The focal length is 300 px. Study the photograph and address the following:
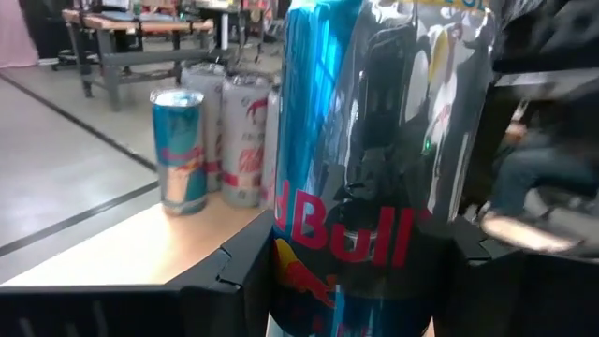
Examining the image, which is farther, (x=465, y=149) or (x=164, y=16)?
(x=164, y=16)

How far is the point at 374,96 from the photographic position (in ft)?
0.21

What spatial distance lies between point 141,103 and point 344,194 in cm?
372.3

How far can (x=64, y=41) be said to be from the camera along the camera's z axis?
3.63m

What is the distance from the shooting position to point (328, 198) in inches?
2.76

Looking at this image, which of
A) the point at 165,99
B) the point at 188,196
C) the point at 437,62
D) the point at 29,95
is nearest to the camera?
the point at 437,62

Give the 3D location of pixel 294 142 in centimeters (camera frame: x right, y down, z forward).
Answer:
(-0.2, -0.7, 7.4)

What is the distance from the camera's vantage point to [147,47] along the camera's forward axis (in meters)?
3.46

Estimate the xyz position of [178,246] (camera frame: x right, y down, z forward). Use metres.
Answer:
(-0.126, 0.078, 0.311)

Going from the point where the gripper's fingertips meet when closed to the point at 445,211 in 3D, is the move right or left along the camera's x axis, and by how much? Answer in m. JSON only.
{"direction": "right", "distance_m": 0.024}

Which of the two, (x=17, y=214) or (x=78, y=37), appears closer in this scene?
(x=17, y=214)

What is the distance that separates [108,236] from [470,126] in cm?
34.6

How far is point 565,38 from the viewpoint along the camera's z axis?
0.469 ft

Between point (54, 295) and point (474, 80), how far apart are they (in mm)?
80

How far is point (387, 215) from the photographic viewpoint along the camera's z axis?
0.07 meters

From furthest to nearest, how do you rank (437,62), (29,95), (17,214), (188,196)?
(29,95) > (17,214) > (188,196) > (437,62)

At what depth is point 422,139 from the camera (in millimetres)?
64

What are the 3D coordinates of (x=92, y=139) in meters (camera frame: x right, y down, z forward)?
(-1.711, -0.253, 2.458)

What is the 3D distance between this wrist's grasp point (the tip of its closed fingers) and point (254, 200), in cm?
26.6

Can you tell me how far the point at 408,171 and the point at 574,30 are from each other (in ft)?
0.48

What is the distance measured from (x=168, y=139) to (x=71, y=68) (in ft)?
15.54

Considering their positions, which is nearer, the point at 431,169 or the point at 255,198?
the point at 431,169

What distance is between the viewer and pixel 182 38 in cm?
364.4

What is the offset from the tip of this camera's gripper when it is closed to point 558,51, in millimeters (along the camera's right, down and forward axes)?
(114, -76, 35)

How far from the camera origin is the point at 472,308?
0.195ft

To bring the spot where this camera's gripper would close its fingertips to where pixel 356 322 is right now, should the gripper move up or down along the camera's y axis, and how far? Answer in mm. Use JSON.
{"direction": "down", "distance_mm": 18}

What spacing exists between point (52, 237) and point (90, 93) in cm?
235.6
